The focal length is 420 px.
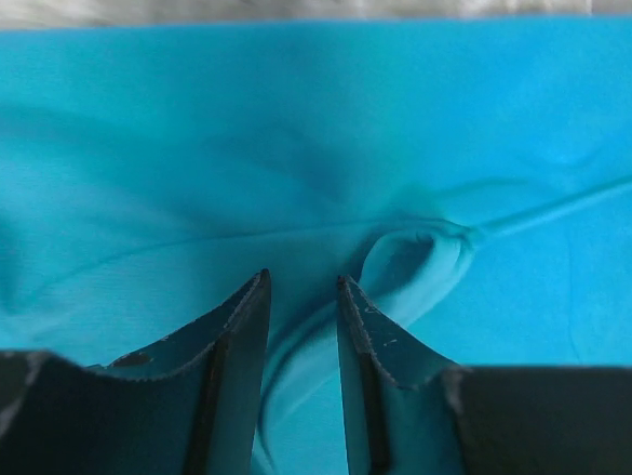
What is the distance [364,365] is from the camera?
0.07 metres

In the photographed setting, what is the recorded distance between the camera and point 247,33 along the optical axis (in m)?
0.13

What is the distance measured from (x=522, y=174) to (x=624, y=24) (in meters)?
0.08

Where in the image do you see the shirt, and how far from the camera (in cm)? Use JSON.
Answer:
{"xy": [299, 133], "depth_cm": 14.9}

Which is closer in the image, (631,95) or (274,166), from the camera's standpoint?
(274,166)

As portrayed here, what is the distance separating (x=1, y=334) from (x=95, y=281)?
3.2 cm

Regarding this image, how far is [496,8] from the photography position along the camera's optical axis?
163mm

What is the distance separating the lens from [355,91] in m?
0.15

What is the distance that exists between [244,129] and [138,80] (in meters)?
0.04

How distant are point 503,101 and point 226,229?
127mm

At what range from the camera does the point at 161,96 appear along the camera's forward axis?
12.9cm

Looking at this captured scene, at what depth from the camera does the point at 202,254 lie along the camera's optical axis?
152 mm

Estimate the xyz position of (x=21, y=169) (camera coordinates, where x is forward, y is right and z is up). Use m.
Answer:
(0.122, -0.086, 0.020)

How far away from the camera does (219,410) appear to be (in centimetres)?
7.4

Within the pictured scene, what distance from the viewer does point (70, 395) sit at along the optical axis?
1.45 inches

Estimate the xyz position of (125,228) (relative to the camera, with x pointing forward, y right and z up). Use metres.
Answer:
(0.139, -0.062, 0.003)

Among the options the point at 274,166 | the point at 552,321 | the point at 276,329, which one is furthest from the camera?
the point at 552,321

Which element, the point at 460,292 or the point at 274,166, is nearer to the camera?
the point at 274,166
